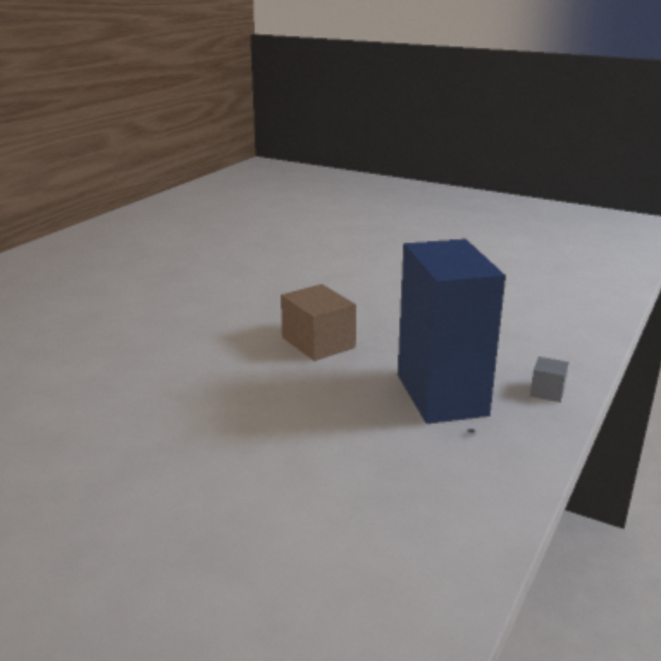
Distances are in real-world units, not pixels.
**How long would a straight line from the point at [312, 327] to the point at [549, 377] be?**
30.1 cm

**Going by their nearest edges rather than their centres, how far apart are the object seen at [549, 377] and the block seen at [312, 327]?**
24.0 cm

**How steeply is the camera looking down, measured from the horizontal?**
27 degrees

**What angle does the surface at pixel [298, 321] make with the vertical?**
1 degree

